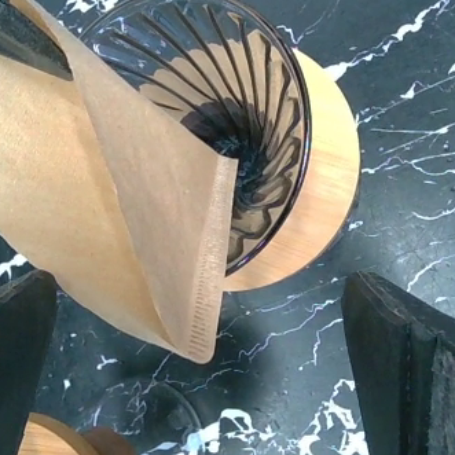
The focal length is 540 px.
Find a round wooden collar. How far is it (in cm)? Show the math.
Location: (326, 200)
Edges: (277, 281), (337, 85)
Apparent span = sqrt((337 - 277)^2 + (281 - 85)^2) = 205 px
Physical span: about 9.1 cm
Distance = focal length * physical span / apparent span = 540 * 9.1 / 205 = 24.0 cm
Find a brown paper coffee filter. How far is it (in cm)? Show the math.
Location: (94, 183)
Edges: (31, 262), (155, 106)
Apparent span = sqrt((155 - 31)^2 + (262 - 106)^2) = 199 px
Physical span: about 6.0 cm
Distance = focal length * physical span / apparent span = 540 * 6.0 / 199 = 16.3 cm
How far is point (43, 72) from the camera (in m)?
0.164
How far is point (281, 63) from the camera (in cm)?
18.1
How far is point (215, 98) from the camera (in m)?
0.239
